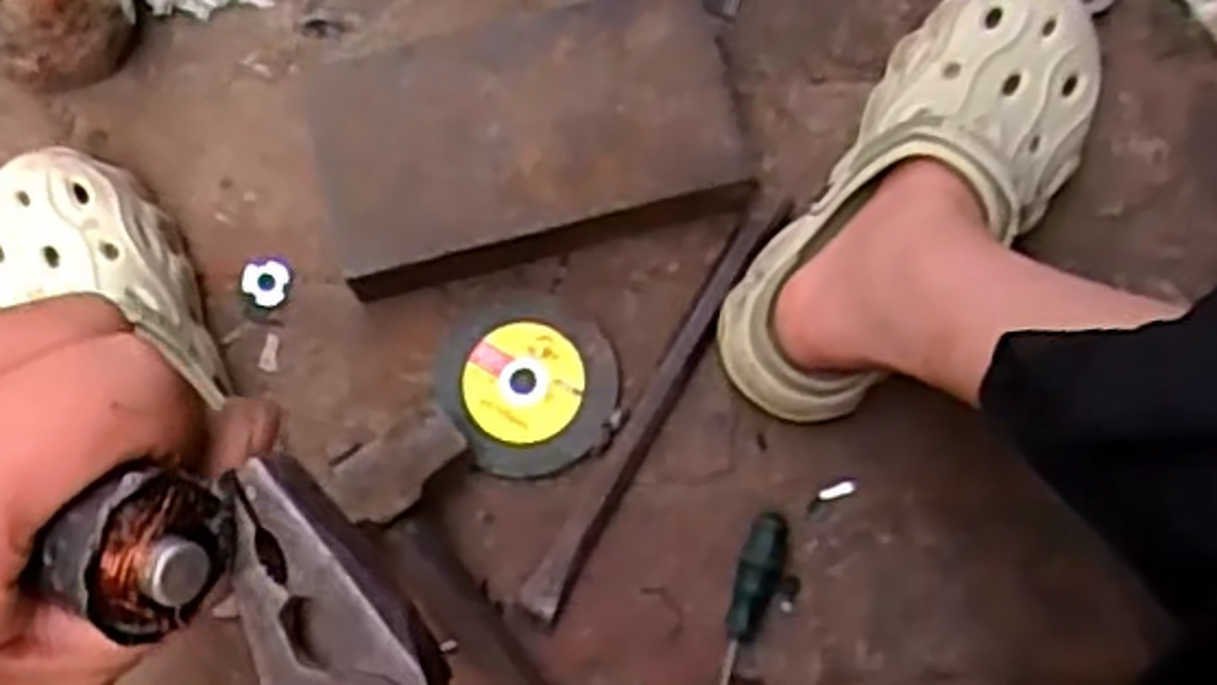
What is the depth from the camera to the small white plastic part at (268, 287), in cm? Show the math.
Edges: (239, 282), (291, 282)
Actual span parallel to the image plane ≈ 2.9 cm
Span in pixels = 291 − 239 = 52 px
Focal length ≈ 1310 px
Depth = focal length × actual span ÷ span in pixels = 1310 × 2.9 ÷ 52 = 73.1 cm
